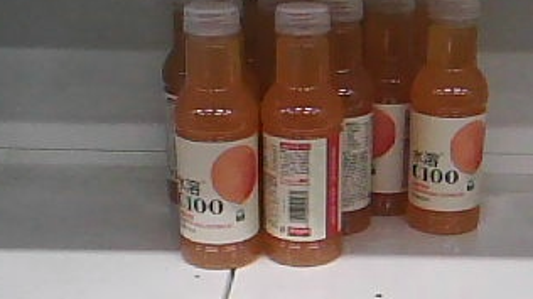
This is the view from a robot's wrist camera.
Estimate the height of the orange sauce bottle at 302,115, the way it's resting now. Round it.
It stands 19 cm high.
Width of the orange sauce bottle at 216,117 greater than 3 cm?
yes
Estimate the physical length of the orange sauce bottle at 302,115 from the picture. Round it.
It measures roughly 20 cm.
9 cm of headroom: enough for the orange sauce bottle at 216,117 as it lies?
no
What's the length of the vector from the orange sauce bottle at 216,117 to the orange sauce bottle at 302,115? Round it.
Best guess: 6 cm.
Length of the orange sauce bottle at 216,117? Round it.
That's around 20 cm.
